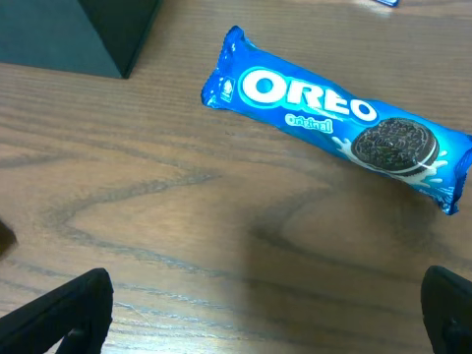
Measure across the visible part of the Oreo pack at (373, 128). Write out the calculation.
True span ~ 17.1 cm
Edge pixels: (218, 60), (468, 170)
Apparent span = sqrt((468 - 218)**2 + (170 - 60)**2) = 273 px
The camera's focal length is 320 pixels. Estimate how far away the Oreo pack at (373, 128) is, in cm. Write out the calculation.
Distance from the camera = focal length * true span / apparent span = 320 * 17.1 / 273 = 20.0 cm
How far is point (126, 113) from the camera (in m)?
0.242
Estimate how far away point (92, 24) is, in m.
0.203
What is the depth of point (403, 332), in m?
0.183
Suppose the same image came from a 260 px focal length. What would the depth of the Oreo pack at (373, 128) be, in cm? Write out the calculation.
Distance from the camera = focal length * true span / apparent span = 260 * 17.1 / 273 = 16.3 cm
